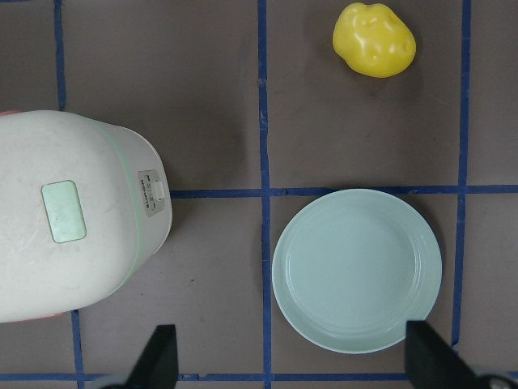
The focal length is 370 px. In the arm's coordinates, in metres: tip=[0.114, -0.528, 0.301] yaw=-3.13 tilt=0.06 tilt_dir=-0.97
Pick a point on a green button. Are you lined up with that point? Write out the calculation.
Green button: pixel (63, 210)
Where the gripper would land: (279, 230)
Error right in the picture ≈ -0.163 m
Error up in the picture ≈ 0.045 m
Picture right, in the arm's axes = (cos(yaw), sin(yaw)) = (cos(-3.13), sin(-3.13)) = (-1.000, -0.012)
Picture up, in the arm's axes = (-sin(yaw), cos(yaw)) = (0.012, -1.000)
Move = error right * picture right + error up * picture up = -0.163 * (-1.000, -0.012) + 0.045 * (0.012, -1.000) = (0.164, -0.043) m
New position = tip + move = (0.114, -0.528) + (0.164, -0.043) = (0.278, -0.571) m
Length of the move = sqrt(0.164^2 + (-0.043)^2) = 0.170 m
Lined up (within 0.02 m)? 0.170 >= 0.02, so no
